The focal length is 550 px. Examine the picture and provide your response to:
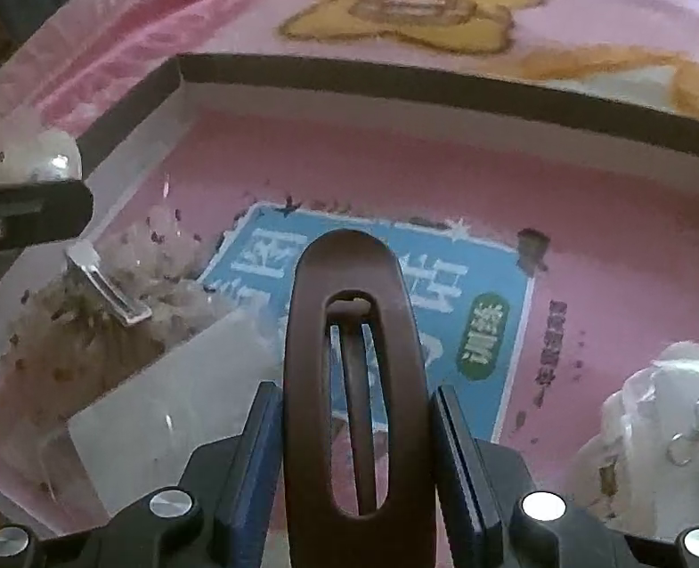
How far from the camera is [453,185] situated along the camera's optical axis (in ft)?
0.754

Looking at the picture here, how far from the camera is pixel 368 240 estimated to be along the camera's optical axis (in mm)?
152

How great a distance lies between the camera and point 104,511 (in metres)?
0.144

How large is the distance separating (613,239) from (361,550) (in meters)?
0.160

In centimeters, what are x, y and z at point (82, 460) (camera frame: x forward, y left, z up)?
(14.7, 8.1, -5.4)

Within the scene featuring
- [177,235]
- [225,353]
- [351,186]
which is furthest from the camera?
[351,186]

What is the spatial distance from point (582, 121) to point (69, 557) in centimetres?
23.8

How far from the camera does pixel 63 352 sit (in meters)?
0.162

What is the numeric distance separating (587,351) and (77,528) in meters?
0.179

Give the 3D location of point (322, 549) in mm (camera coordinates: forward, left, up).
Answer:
(106, 6, -56)

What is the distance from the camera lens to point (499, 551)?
0.071m

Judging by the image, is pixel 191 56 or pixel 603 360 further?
pixel 191 56

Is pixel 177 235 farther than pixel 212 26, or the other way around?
pixel 212 26

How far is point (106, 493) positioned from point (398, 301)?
0.332 feet

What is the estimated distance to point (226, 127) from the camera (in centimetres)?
27.6

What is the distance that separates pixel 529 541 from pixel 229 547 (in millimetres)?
44

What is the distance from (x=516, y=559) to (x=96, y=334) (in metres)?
0.143

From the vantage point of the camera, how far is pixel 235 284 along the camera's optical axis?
0.207 metres

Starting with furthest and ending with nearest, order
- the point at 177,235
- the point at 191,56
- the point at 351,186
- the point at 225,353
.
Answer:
the point at 191,56 > the point at 351,186 > the point at 177,235 > the point at 225,353

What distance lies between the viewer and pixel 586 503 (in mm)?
134

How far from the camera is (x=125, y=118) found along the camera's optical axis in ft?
0.824

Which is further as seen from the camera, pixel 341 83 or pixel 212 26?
pixel 212 26

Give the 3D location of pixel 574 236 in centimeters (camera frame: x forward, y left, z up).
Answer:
(20.6, -9.0, 1.9)
